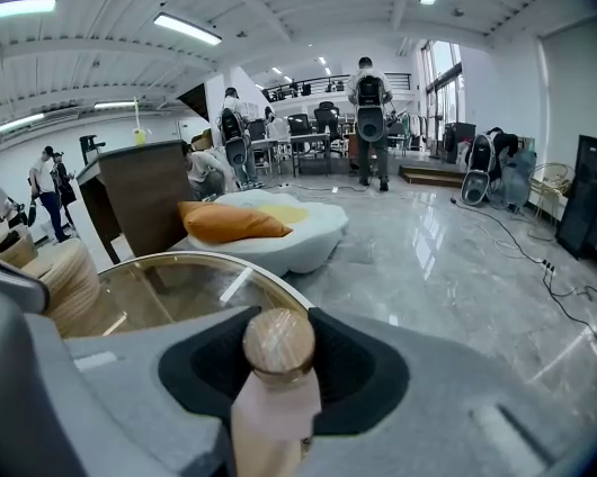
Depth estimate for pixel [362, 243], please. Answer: 108 centimetres
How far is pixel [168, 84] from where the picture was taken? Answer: 268 centimetres
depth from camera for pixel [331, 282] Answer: 82 centimetres
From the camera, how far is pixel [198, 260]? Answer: 30 centimetres
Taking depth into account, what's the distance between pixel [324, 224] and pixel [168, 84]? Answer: 560 centimetres
